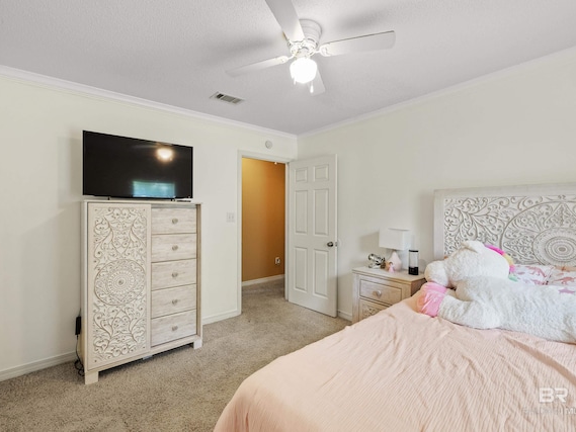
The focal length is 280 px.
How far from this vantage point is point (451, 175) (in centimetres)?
260

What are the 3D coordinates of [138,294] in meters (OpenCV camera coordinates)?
(-1.26, 0.66, 2.30)

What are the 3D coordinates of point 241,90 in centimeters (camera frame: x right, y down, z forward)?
(-44, -117, 258)

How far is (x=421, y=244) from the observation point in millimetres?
2793

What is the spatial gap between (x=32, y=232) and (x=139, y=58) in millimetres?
1664

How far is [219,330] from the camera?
3082mm

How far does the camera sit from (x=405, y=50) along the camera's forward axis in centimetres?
197

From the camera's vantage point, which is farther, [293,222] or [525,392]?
[293,222]

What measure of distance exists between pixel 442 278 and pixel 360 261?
1.27m

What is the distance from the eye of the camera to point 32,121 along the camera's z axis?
2.25 metres

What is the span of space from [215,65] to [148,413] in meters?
2.51

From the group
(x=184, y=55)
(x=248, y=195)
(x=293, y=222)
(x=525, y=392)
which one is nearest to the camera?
(x=525, y=392)

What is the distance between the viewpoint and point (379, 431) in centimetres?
83

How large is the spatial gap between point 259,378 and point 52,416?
1.68 metres

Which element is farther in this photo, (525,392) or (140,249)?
(140,249)

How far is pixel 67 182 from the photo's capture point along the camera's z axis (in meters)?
2.39

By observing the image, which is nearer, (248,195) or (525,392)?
(525,392)

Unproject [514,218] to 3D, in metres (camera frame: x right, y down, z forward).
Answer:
(1.75, 0.02, 2.18)

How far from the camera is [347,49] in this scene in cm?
158

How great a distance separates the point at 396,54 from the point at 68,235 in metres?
3.04

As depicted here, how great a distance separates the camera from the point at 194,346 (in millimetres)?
2649

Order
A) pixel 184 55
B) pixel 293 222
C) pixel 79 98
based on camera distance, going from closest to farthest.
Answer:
1. pixel 184 55
2. pixel 79 98
3. pixel 293 222

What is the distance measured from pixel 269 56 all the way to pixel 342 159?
1.75 m
